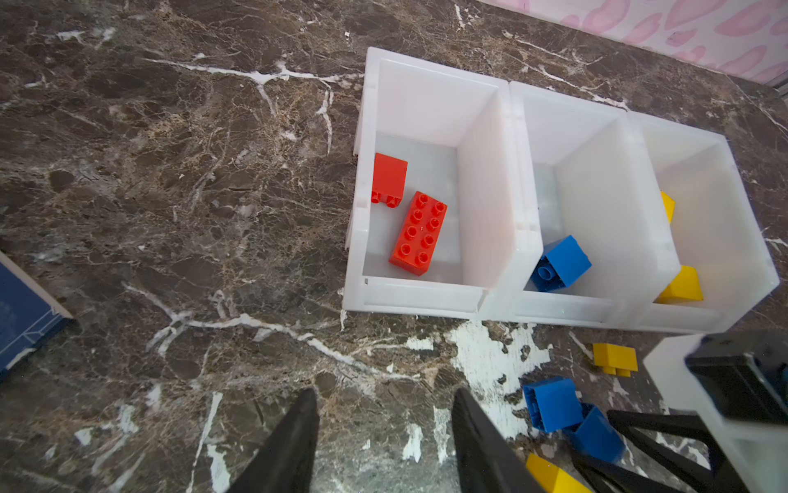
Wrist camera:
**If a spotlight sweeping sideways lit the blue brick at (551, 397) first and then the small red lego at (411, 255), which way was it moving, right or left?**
Left

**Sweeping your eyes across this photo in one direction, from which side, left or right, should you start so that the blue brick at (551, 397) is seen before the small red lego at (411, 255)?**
Right

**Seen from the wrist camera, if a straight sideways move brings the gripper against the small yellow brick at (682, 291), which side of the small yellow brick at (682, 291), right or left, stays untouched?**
Right

